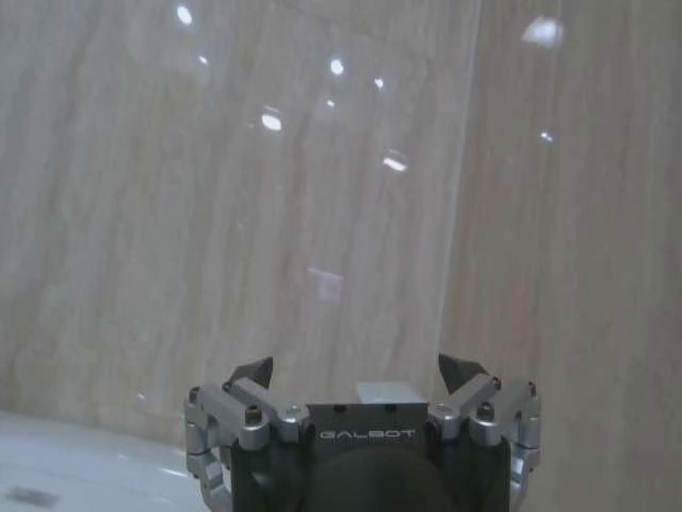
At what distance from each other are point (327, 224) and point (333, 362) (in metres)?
0.190

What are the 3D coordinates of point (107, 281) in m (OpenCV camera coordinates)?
(-0.416, 0.025, 0.591)

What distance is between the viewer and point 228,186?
2.035ft

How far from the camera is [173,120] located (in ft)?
2.010

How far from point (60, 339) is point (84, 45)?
1.274 ft

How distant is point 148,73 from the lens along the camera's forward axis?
61.2 centimetres

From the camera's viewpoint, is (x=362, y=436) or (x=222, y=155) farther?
(x=222, y=155)

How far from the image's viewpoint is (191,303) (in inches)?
23.78

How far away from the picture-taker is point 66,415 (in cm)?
57.6

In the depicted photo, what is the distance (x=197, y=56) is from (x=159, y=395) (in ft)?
1.512

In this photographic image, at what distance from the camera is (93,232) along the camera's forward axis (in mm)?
590

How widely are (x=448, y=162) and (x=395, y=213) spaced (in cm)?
12.8

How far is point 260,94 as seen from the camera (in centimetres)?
63.5

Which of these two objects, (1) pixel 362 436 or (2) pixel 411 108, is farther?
(2) pixel 411 108

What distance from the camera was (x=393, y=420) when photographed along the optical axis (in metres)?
0.129

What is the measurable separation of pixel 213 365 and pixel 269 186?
25.8 cm

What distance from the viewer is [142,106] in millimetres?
608

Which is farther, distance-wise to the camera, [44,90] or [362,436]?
[44,90]

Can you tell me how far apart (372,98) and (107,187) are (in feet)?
1.616

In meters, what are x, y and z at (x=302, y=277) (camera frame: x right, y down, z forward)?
(-0.081, 0.022, 0.631)

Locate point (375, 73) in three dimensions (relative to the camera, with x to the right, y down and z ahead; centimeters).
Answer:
(5.7, -27.2, 66.1)
